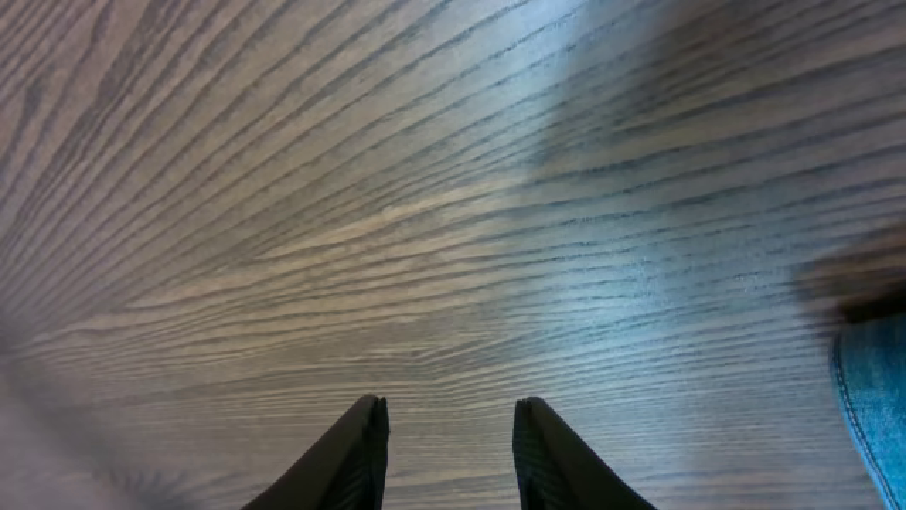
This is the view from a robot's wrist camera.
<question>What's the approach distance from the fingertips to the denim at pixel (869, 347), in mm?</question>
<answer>37</answer>
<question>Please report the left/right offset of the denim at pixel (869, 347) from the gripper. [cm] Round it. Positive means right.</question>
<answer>+12</answer>
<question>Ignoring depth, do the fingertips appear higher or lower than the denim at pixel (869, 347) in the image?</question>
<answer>lower</answer>
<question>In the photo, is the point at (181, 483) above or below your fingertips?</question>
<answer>below</answer>
